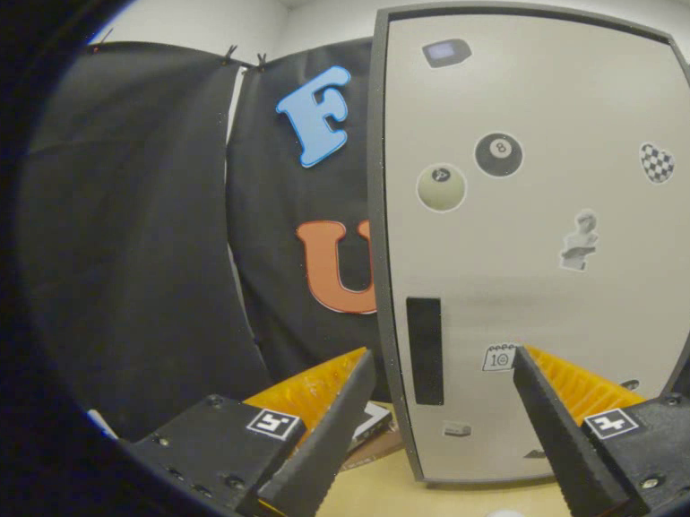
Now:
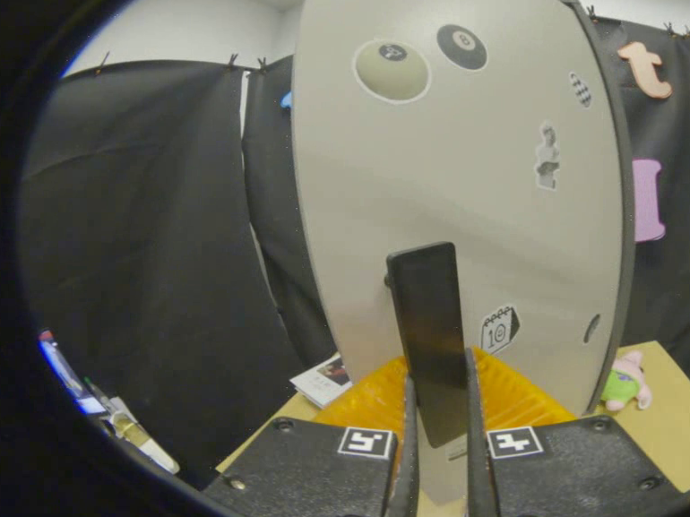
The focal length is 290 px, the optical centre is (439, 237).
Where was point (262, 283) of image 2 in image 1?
[237, 307]
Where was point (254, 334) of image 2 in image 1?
[227, 360]
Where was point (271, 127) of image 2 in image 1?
[261, 136]
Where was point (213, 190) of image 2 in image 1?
[193, 202]
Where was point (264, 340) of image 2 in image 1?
[238, 366]
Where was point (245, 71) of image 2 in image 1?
[241, 66]
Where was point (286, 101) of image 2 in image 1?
[279, 112]
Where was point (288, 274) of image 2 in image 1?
[265, 300]
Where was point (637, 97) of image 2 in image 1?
hidden
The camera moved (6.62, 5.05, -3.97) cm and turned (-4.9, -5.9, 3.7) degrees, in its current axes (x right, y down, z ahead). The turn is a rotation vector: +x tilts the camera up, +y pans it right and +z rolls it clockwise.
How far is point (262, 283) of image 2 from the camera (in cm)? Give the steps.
Same point in image 1: (237, 307)
Lens distortion: too large to triangulate
Estimated depth ≈ 90.8 cm
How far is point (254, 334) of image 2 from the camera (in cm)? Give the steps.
Same point in image 1: (227, 360)
Lens distortion: too large to triangulate
Estimated depth ≈ 83.6 cm
